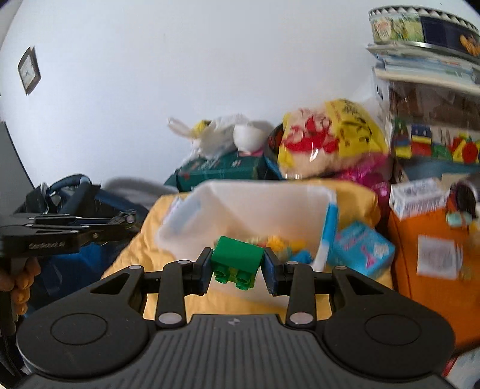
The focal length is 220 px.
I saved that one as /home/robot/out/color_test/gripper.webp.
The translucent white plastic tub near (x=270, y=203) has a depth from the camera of 415 mm.
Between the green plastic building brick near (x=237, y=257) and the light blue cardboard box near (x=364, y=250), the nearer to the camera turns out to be the green plastic building brick.
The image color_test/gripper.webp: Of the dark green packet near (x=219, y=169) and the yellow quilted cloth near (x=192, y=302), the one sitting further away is the dark green packet.
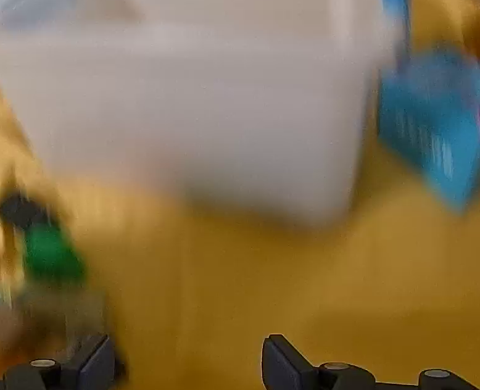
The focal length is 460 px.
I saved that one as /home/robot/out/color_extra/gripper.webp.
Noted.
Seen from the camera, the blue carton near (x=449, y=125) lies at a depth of 279 mm.
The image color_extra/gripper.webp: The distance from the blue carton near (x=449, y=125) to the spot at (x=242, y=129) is 142 mm.
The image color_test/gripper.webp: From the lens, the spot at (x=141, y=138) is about 866 mm away.
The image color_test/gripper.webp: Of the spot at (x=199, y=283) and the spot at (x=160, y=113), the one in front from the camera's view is the spot at (x=199, y=283).
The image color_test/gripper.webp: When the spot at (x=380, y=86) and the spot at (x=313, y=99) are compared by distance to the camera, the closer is the spot at (x=380, y=86).
